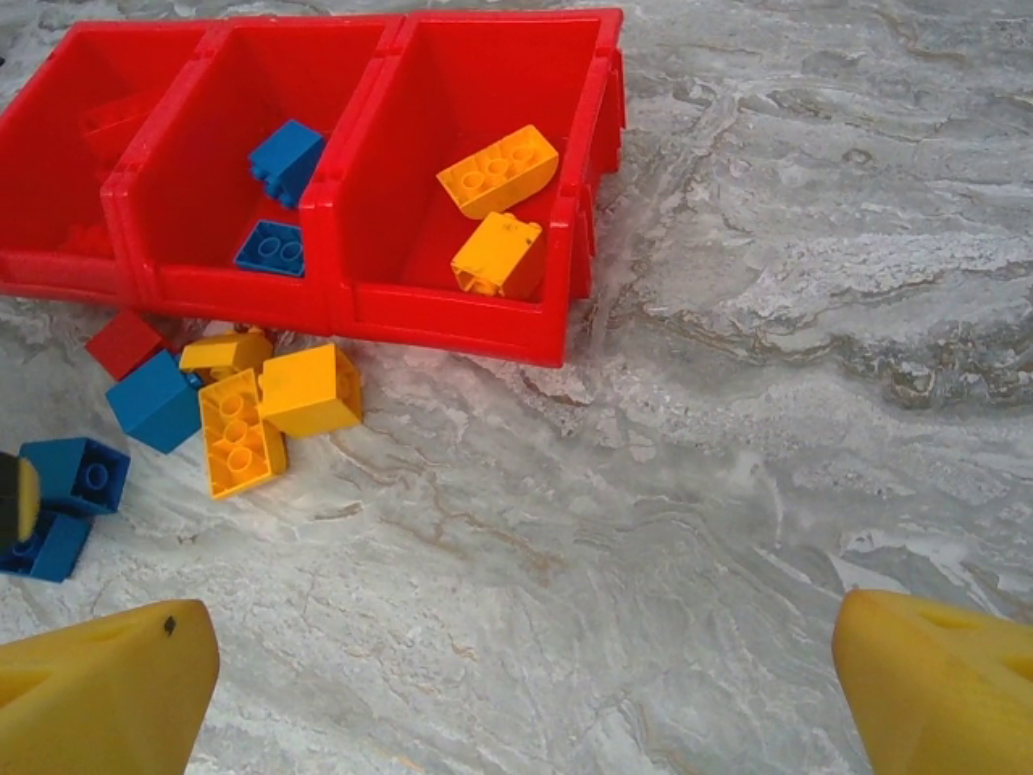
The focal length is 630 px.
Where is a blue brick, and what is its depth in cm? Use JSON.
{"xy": [84, 472], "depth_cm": 31.4}
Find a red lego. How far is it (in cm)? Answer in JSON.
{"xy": [126, 343], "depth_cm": 34.0}
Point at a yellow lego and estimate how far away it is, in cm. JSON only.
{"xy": [518, 165], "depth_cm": 35.0}
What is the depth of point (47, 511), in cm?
31.0
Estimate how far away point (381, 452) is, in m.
0.317
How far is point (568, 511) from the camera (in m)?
0.286
